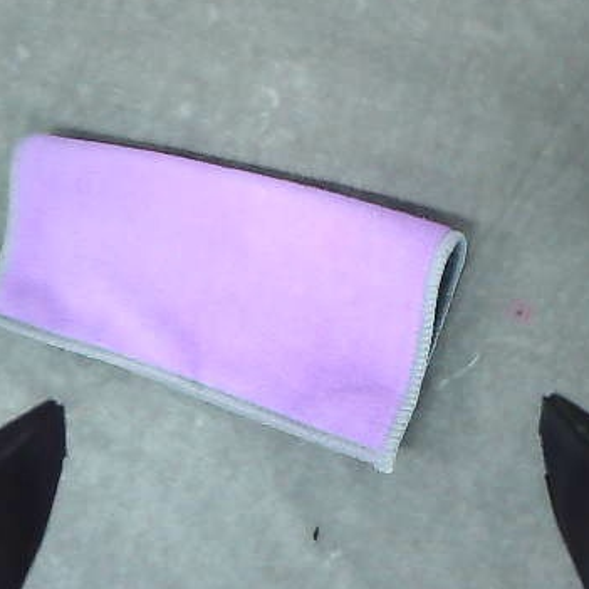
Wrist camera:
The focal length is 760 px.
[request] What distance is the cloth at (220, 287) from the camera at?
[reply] 14.7 inches
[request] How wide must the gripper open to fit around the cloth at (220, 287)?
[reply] 4.5 inches
